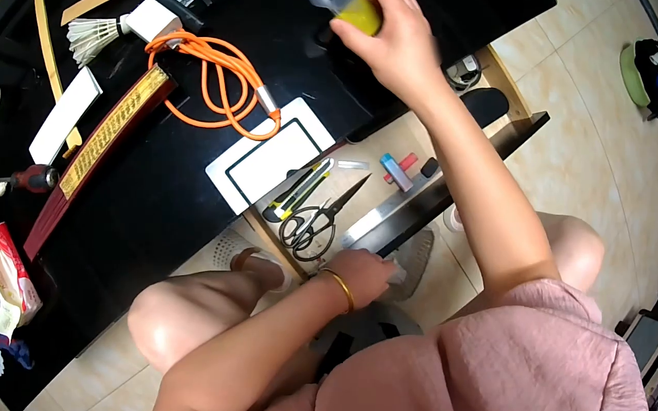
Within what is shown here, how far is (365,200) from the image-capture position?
0.59 m

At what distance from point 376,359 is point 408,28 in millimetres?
308

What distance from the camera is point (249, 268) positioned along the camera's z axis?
2.200ft

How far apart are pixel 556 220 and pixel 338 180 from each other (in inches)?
15.09

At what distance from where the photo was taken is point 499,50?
81.1 cm

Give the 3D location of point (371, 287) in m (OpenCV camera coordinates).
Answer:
(0.054, 0.106, 0.398)

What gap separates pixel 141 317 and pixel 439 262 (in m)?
0.73

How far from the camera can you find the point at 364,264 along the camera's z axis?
0.41 meters

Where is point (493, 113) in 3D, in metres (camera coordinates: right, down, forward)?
(0.339, -0.192, 0.571)

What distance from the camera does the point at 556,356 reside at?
0.510ft

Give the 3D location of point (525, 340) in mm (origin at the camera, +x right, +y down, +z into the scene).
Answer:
(140, 97, 179)

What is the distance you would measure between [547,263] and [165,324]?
39.1cm

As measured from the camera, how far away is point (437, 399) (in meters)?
0.20

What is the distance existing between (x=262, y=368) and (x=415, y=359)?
0.495ft

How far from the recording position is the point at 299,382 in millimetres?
396

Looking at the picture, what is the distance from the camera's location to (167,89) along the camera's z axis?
0.30m

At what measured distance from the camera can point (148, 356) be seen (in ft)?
0.90

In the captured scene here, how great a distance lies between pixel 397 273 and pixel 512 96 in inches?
19.07
